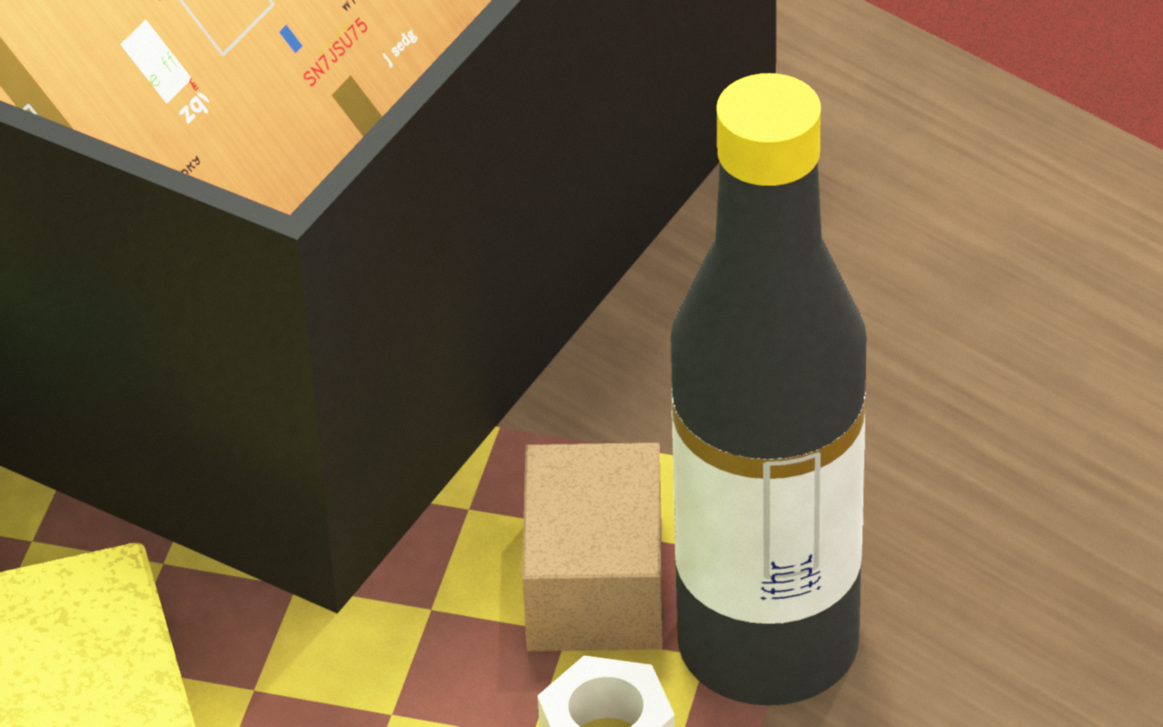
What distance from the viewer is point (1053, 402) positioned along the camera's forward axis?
4.745 ft

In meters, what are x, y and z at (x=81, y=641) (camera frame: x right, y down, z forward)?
(-0.160, 0.089, 1.333)

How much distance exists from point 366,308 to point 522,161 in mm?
95

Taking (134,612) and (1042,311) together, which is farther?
(1042,311)

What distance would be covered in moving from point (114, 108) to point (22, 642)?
186mm

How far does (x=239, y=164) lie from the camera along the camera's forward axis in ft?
4.66

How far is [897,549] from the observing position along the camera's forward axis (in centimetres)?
139.9

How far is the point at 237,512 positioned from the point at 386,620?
0.06 m

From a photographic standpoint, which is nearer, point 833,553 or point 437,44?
point 833,553

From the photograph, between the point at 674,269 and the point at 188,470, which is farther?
the point at 674,269

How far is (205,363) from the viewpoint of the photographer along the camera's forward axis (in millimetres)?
1334

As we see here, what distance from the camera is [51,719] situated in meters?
1.31

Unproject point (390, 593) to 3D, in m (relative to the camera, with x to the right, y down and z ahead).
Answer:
(-0.064, 0.077, 1.392)

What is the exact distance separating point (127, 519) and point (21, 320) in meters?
0.09

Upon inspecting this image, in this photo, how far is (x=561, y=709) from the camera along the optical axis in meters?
1.33

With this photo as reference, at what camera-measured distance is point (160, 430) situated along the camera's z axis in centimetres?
137.3

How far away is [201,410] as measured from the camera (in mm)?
1352
